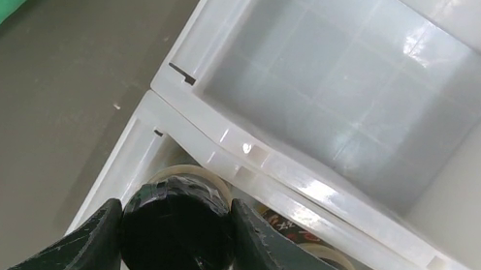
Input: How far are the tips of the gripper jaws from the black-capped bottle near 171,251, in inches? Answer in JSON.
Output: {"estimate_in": 0.9}
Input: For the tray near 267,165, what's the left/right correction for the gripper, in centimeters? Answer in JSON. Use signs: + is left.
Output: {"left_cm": -3.5}
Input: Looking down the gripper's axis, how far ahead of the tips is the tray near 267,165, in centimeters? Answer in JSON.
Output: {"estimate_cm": 1.4}
